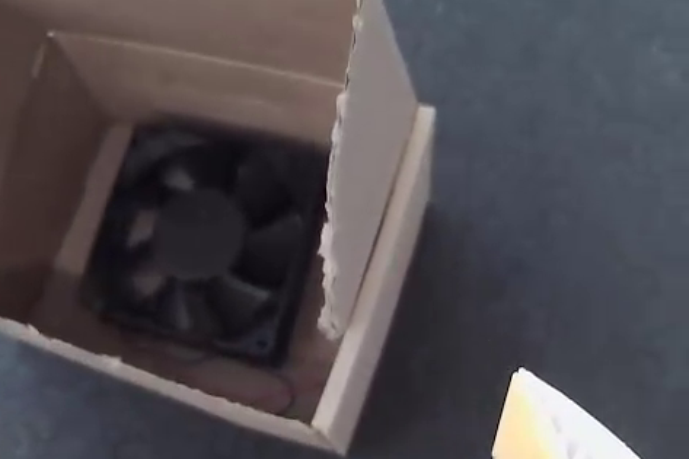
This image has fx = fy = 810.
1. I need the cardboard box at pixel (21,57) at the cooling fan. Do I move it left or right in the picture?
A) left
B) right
B
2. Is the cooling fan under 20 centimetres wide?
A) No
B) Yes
B
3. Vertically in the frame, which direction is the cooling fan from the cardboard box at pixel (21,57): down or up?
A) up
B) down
B
